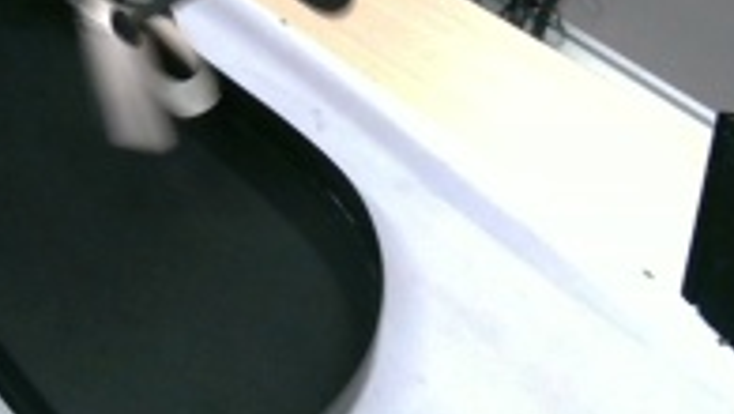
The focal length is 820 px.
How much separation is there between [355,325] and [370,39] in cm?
16.9

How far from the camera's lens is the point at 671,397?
320mm

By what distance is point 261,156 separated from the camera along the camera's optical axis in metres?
0.36

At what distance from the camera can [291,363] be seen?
12.32 inches

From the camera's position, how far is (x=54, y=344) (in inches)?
12.55

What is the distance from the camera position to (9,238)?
1.123 feet

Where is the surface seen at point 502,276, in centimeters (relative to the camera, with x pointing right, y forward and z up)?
(5.1, 34.1, -2.6)

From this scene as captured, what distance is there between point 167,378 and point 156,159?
10.1 centimetres

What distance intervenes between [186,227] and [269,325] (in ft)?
0.19

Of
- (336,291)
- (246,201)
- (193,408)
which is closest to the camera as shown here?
(193,408)

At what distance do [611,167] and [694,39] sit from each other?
93.4cm

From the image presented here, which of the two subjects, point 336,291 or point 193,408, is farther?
point 336,291

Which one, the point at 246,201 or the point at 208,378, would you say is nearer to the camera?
the point at 208,378

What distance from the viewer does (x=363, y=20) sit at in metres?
0.43

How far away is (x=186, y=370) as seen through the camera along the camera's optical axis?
0.31 metres

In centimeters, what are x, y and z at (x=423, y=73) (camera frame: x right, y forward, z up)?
(2.7, 41.4, 6.7)

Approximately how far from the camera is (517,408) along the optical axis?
315 mm

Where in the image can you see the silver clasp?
(137,47)
